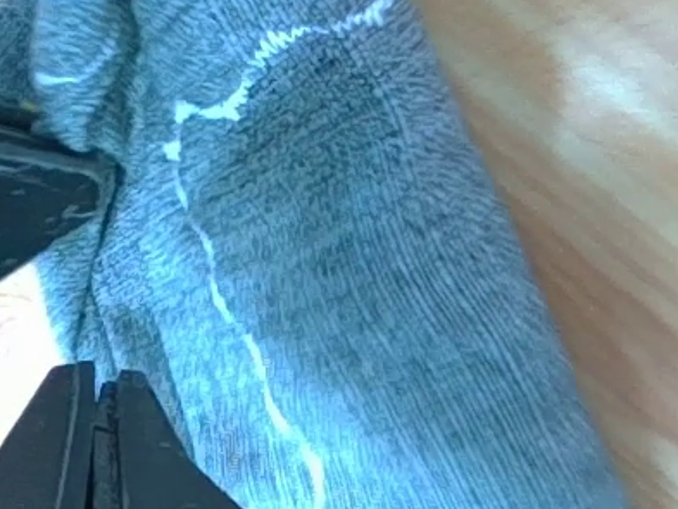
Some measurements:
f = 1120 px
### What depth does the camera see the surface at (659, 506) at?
About 16.2 cm from the camera.

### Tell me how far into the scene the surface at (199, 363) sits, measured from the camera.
17.3 cm or so.

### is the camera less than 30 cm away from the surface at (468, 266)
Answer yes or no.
yes

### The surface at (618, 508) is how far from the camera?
I'd estimate 15.8 cm.

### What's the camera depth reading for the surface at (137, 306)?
Approximately 17.5 cm.

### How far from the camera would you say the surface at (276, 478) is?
I'd estimate 17.1 cm.

